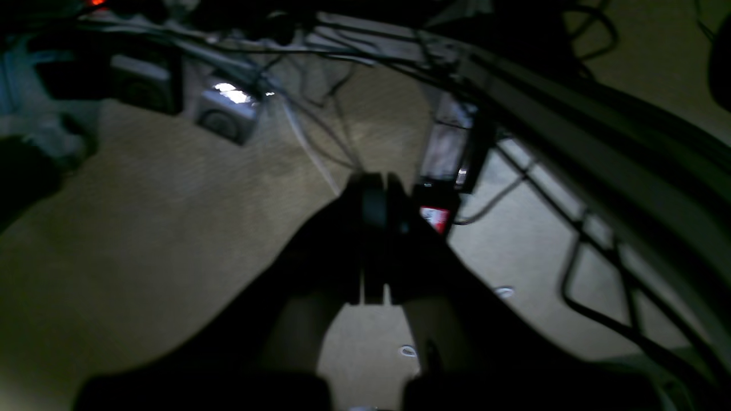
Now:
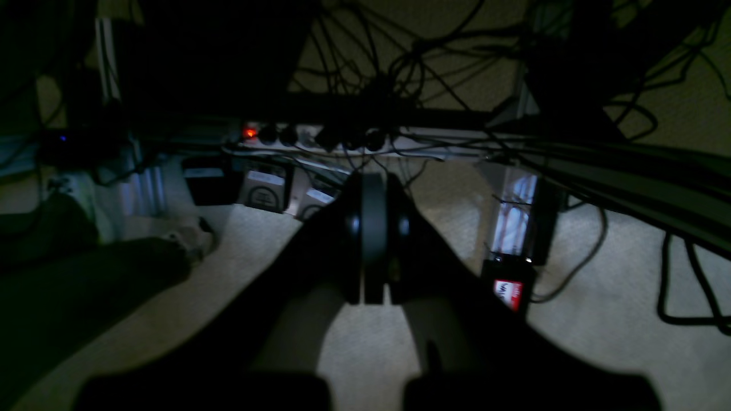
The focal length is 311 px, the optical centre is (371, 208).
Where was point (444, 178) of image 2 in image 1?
[377, 87]
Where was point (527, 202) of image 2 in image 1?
[464, 126]
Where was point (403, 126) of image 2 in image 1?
[322, 12]
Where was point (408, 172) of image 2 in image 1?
[333, 75]
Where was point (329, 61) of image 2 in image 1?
out of view
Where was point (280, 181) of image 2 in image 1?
[162, 74]
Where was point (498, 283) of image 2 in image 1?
[425, 209]
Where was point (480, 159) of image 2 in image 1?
[417, 69]
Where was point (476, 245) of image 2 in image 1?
[408, 165]
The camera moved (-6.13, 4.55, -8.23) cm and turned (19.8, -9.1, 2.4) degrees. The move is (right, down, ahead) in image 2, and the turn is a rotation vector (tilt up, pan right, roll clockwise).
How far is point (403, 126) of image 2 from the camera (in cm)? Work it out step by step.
Match in image 1: (322, 12)
Lens distortion: small
Without the rotation = (322, 12) rotated by (-19.8, 9.1, -2.4) degrees = (370, 142)
Disparity in x = 370 - 403 = -33 px
Pixels from centre = 370 - 371 = -1 px
Depth = (focal length * move right - pixels from centre * move ahead) / disparity = (311 * (-6.13) - (-1) * (-8.23)) / (-33) = (-1906.43 - 8.23) / (-33) = -1914.66 / (-33) = 58.0 cm
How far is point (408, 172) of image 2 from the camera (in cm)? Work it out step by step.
Match in image 1: (333, 75)
Lens distortion: small
Without the rotation = (333, 75) rotated by (-19.8, 9.1, -2.4) degrees = (381, 191)
Disparity in x = 381 - 408 = -27 px
Pixels from centre = 381 - 371 = 10 px
Depth = (focal length * move right - pixels from centre * move ahead) / disparity = (311 * (-6.13) - 10 * (-8.23)) / (-27) = (-1906.43 - (-82.3)) / (-27) = -1824.13 / (-27) = 67.6 cm
